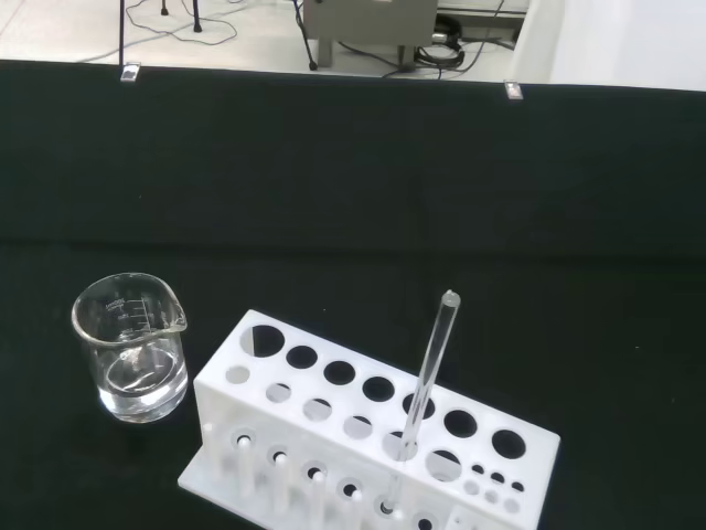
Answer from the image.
Which is at a greater distance from the camera, the rack at pixel x=364, y=441 or pixel x=384, y=192? -> pixel x=384, y=192
Which is at a greater distance from the camera, the rod at pixel x=428, y=375 or pixel x=546, y=508? -> pixel x=546, y=508
Which is at a greater distance from the camera, pixel x=332, y=258 or pixel x=412, y=464? -> pixel x=332, y=258
Which is at a greater distance from the camera, pixel x=52, y=451 or pixel x=350, y=40? -> pixel x=350, y=40
Pixel x=526, y=182 is how far from the camera? Round it. -> 77 cm
How far from the rod at pixel x=428, y=375 is the rack at pixel x=364, y=441? Round it. -> 10 cm
How far are pixel x=52, y=451 and pixel x=412, y=464 from each other? Round it. -> 27 cm
